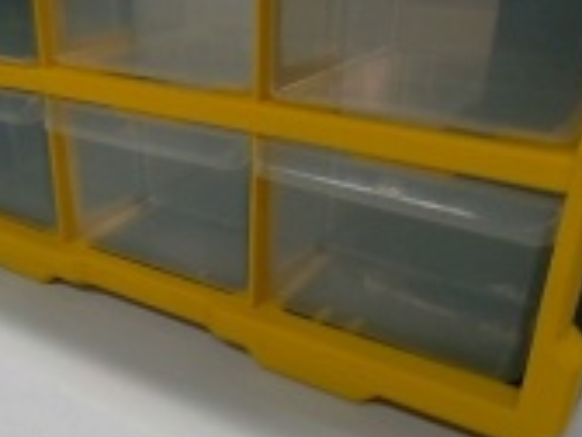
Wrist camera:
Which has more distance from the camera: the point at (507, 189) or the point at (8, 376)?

The point at (8, 376)

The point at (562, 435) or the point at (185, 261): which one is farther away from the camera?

The point at (185, 261)

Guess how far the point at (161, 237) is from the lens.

14.6 inches

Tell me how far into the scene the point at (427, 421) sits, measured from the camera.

12.4 inches

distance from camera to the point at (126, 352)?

13.7 inches

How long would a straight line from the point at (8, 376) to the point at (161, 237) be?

3.9 inches

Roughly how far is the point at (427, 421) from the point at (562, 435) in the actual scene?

2.0 inches

